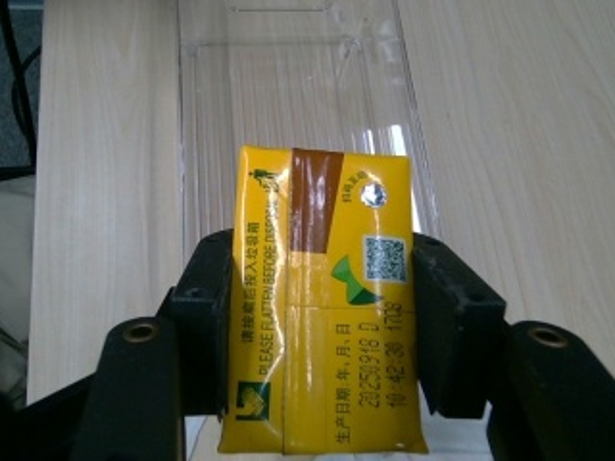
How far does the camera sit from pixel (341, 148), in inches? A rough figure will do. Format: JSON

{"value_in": 14}

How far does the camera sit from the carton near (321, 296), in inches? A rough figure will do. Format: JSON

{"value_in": 3}

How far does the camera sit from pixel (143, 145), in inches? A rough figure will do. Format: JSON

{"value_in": 13}

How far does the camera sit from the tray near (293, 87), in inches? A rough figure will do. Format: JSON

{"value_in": 14}

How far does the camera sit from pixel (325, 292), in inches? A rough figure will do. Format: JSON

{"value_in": 3}

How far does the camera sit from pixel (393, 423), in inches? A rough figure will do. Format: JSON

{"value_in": 3}

